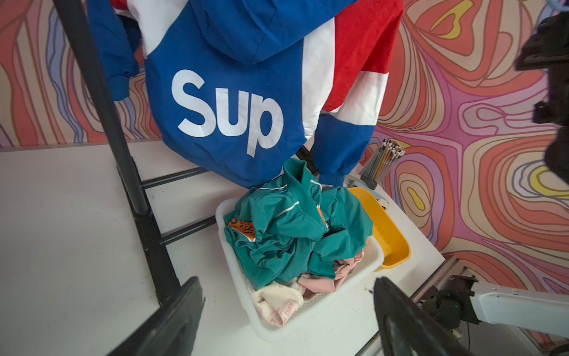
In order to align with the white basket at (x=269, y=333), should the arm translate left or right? I'd say left.
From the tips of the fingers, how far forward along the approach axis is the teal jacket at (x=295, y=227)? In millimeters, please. 225 mm more.
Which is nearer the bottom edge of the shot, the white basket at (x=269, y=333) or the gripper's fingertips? The white basket at (x=269, y=333) is nearer the bottom of the shot than the gripper's fingertips.
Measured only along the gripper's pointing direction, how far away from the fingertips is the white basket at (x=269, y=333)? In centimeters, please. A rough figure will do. Looks like 11 cm.
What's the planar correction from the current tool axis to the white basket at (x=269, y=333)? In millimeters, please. Move 24 mm left and 256 mm down.
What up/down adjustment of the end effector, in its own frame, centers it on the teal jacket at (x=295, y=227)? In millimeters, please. Move 159 mm down.
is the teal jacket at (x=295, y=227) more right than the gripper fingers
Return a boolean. True
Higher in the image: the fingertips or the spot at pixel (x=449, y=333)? The fingertips are higher in the image.
